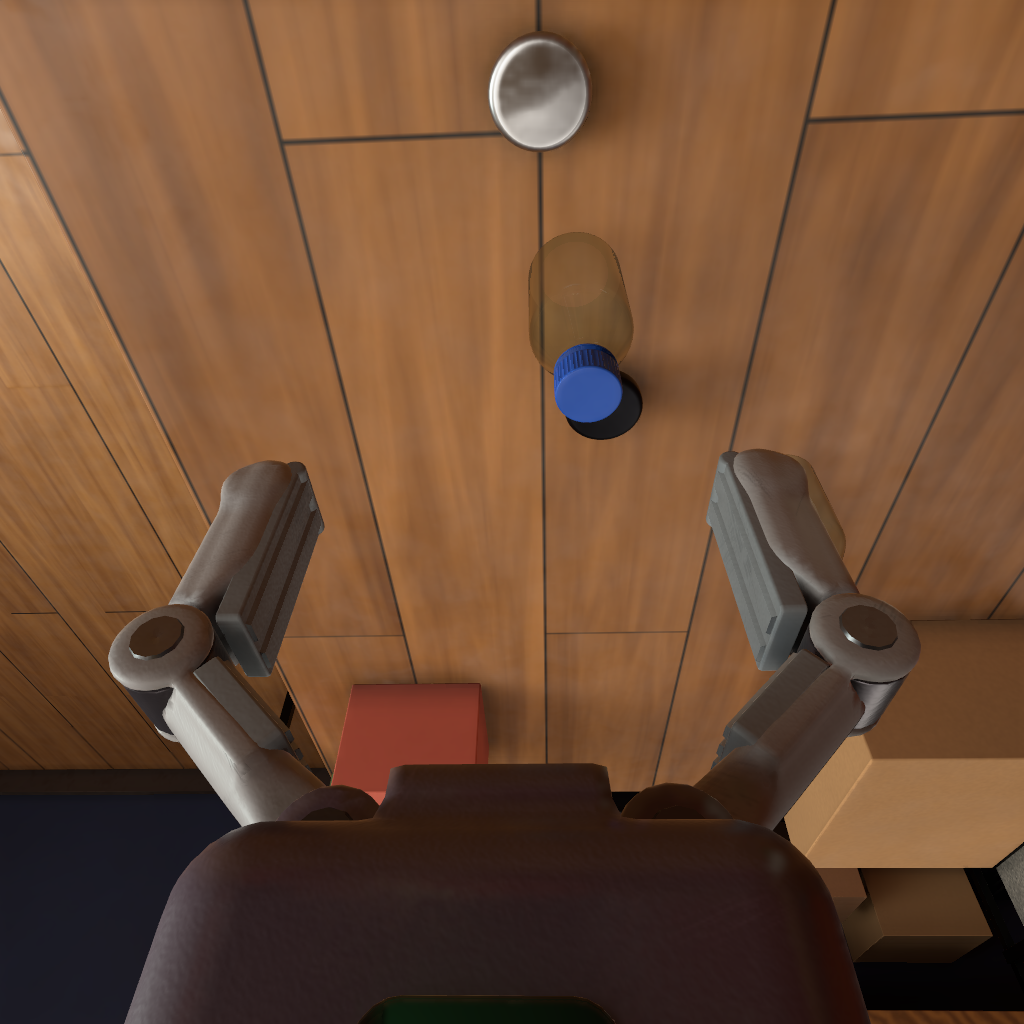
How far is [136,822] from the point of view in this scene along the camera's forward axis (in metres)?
2.504

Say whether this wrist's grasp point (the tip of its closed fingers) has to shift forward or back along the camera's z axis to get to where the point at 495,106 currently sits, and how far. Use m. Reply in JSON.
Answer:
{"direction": "forward", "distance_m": 0.215}

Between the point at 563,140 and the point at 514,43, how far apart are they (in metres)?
0.048

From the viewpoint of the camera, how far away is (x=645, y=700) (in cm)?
74.6

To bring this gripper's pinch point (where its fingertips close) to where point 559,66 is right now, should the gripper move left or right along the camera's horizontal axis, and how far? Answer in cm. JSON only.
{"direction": "right", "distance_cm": 2.3}

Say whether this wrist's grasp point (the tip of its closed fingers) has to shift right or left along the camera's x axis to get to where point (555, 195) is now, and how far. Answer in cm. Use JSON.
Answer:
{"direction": "right", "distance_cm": 2.5}

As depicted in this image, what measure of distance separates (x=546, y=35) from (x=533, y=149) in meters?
0.049

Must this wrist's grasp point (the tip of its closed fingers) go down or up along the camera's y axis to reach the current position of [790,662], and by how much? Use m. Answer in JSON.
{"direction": "down", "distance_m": 0.023}

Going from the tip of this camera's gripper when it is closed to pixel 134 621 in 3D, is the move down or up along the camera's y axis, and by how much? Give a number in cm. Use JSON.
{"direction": "down", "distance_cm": 1.9}

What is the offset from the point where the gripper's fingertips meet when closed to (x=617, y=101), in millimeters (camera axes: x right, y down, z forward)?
(55, -208, 229)

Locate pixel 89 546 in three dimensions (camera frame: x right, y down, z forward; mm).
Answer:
(-1103, 90, 1758)

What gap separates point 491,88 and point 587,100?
0.048 meters

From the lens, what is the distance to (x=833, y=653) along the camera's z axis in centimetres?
8.3

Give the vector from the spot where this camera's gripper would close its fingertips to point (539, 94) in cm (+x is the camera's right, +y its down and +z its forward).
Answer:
(1.4, -20.1, 21.2)

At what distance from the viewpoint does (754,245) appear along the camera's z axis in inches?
15.72

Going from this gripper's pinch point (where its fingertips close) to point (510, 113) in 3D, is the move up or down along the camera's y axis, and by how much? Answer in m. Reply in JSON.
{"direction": "up", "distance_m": 0.195}

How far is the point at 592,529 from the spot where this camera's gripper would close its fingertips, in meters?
0.449

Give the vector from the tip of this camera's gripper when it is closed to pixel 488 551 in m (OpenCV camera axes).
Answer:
(-0.020, 0.039, 0.464)

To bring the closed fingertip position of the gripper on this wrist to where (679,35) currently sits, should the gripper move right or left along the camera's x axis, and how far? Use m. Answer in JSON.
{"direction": "right", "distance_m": 0.082}

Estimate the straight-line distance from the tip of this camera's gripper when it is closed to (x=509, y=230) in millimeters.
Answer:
318
